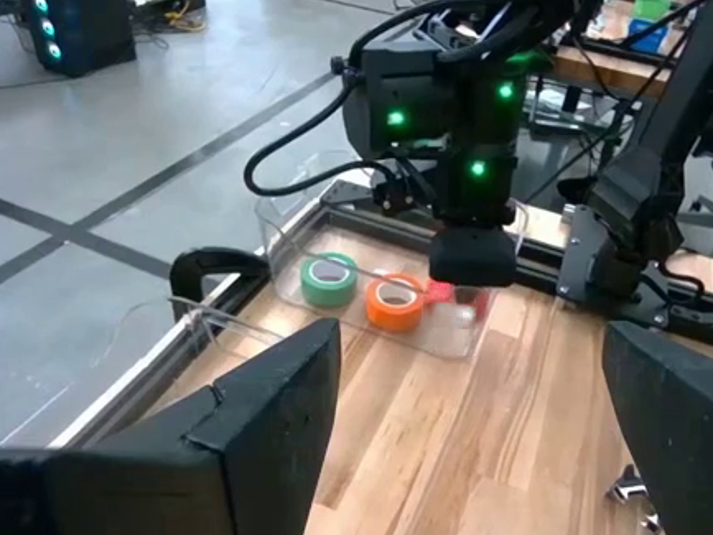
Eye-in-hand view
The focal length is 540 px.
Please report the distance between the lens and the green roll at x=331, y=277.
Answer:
Approximately 60.6 cm
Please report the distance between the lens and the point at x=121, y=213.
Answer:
Approximately 225.1 cm
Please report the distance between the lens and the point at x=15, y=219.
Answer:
Approximately 219.1 cm
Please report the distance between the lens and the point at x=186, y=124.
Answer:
Approximately 291.3 cm
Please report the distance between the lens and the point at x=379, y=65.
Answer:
Approximately 34.2 cm
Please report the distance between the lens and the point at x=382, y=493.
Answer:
Approximately 42.7 cm
